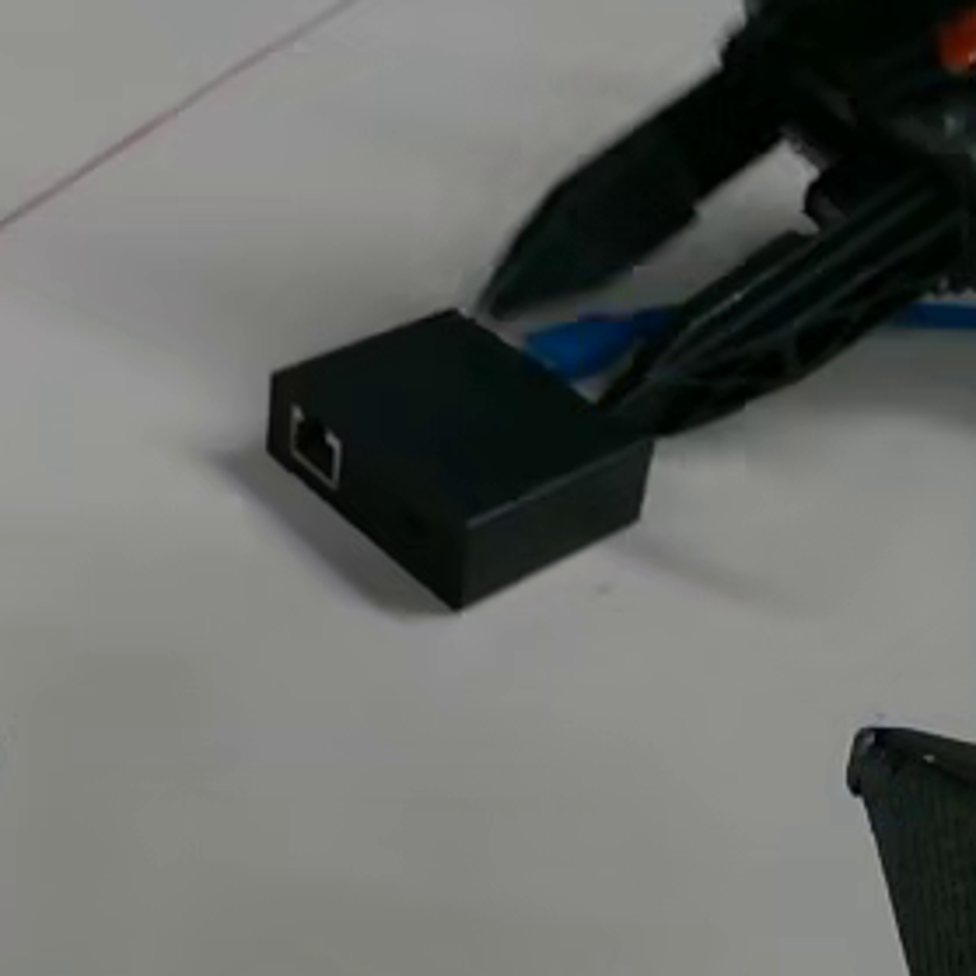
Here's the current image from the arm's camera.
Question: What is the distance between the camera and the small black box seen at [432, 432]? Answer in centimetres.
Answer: Approximately 24 cm.

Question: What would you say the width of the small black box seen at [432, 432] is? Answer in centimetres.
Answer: Approximately 6 cm.

